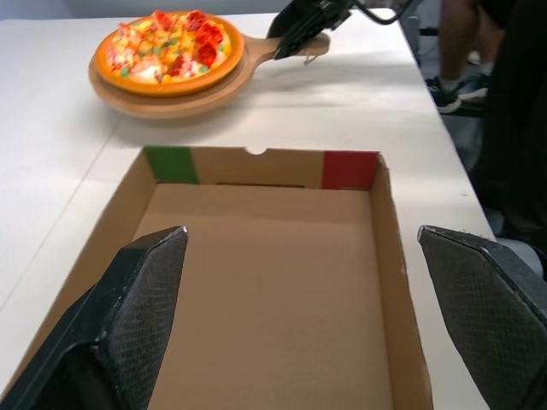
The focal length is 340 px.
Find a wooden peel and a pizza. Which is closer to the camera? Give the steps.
Wooden peel: at (259, 49), depth: about 40.8 cm
Pizza: at (162, 49), depth: about 37.0 cm
Compare the depths: 37.0 < 40.8
Answer: pizza
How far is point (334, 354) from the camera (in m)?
0.223
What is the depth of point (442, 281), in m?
0.088
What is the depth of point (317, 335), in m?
0.231
